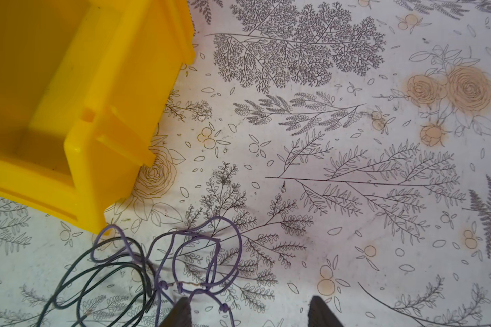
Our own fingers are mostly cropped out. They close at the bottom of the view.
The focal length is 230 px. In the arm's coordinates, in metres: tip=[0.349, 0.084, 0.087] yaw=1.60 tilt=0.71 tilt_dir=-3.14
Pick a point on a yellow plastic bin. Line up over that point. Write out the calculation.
Yellow plastic bin: pixel (55, 64)
Where the gripper would land: (249, 283)
Offset right in the image ~ -0.166 m
Offset up in the image ~ 0.164 m
Image right, in the arm's axes = (cos(yaw), sin(yaw)) = (cos(1.60), sin(1.60)) = (-0.029, 1.000)
Image up, in the arm's axes = (-sin(yaw), cos(yaw)) = (-1.000, -0.029)
Move = offset right * image right + offset up * image up = -0.166 * (-0.029, 1.000) + 0.164 * (-1.000, -0.029) = (-0.159, -0.171) m
Target = tip + move = (0.349, 0.084) + (-0.159, -0.171) = (0.190, -0.087) m
Length of the move = sqrt((-0.159)**2 + (-0.171)**2) = 0.233 m
Lined up to begin with (within 0.02 m)? 0.233 >= 0.02, so no
